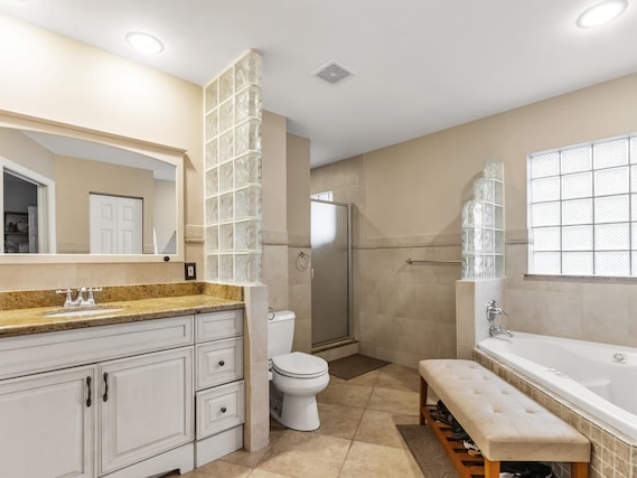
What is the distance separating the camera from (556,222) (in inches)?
104

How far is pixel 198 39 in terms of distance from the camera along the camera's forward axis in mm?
1957

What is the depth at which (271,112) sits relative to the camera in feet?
9.42

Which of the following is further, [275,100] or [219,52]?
[275,100]

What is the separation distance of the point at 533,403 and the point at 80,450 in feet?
7.04

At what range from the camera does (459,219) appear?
308 cm

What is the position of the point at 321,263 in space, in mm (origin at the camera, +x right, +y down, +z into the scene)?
(42, 276, 3721)

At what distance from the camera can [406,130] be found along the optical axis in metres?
3.28

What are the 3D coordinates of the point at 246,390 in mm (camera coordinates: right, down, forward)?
(-428, 907, 2003)

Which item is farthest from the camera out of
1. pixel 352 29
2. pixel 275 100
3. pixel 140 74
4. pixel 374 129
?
pixel 374 129

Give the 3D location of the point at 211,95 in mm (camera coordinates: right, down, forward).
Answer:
(-777, -1039, 2425)

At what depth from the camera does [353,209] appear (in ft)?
13.3

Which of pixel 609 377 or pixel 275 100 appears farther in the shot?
pixel 275 100

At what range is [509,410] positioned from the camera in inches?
60.6

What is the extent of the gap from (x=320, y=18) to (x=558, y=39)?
139 cm

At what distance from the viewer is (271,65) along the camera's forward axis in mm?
2207

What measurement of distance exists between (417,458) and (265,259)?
1765 mm

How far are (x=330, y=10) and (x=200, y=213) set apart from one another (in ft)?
5.03

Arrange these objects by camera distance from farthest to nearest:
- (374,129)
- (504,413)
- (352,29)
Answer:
1. (374,129)
2. (352,29)
3. (504,413)

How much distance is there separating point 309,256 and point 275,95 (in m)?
1.54

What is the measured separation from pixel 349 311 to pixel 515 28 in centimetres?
307

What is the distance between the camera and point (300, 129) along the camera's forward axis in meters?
3.23

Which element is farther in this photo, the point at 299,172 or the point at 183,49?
the point at 299,172
